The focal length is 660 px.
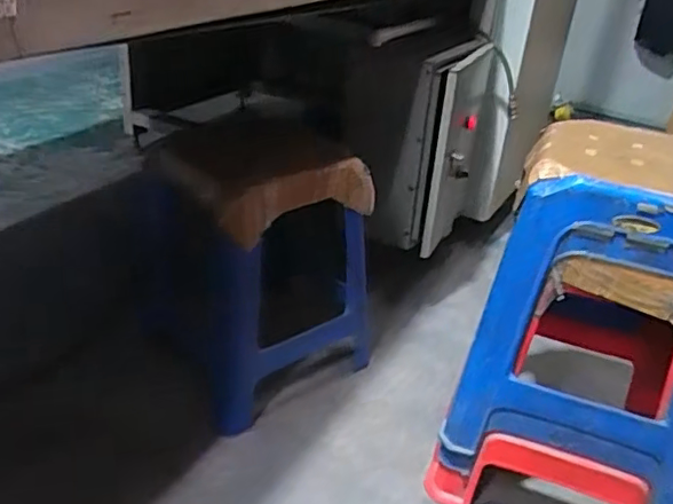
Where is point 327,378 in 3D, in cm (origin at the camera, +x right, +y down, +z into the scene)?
(-1.5, 22.5, 117.1)

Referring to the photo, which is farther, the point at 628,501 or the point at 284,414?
the point at 284,414

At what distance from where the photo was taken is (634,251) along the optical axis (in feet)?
2.411

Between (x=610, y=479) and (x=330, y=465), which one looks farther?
(x=330, y=465)

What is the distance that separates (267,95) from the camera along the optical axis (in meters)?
2.198

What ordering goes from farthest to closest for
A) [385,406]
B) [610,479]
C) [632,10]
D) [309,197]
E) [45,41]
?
[632,10], [385,406], [309,197], [610,479], [45,41]

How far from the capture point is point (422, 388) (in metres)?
1.153

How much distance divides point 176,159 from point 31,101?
5.199ft

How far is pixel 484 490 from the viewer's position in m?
0.967

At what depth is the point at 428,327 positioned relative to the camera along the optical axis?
4.251 ft

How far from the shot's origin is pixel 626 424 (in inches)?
31.75

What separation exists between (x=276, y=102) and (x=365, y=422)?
4.365ft

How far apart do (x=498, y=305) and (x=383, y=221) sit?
1.568ft

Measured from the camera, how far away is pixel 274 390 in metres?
1.132

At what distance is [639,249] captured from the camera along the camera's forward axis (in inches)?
28.86

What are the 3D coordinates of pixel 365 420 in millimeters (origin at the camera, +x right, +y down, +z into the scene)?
(48, 278, 1080)

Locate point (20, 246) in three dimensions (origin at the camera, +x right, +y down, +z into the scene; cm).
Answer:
(-67.4, -1.1, 139.9)

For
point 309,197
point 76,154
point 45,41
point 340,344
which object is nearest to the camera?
point 45,41

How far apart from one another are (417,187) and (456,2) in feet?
1.309

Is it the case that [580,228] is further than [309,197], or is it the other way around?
[309,197]

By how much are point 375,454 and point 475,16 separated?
2.811ft

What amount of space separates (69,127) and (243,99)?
22.81 inches

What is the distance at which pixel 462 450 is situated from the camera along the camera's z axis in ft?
2.975
